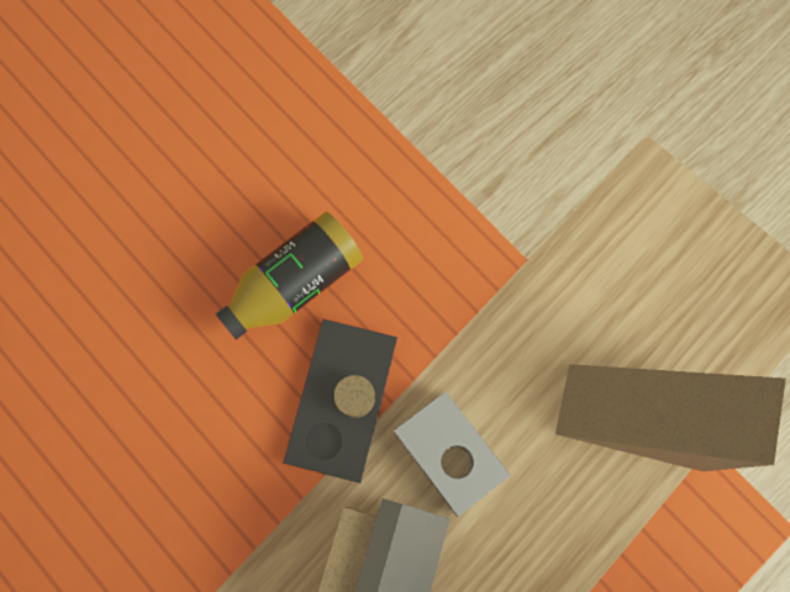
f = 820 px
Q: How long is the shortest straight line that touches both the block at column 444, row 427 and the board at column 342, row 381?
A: about 0.017 m
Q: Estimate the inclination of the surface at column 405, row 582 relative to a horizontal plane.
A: about 60°
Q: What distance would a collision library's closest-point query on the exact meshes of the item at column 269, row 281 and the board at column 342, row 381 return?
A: about 0.020 m
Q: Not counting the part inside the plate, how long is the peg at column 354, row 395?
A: about 0.018 m
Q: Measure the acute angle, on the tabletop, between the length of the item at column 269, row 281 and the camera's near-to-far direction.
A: about 47°
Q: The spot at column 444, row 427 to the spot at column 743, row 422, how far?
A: about 0.239 m
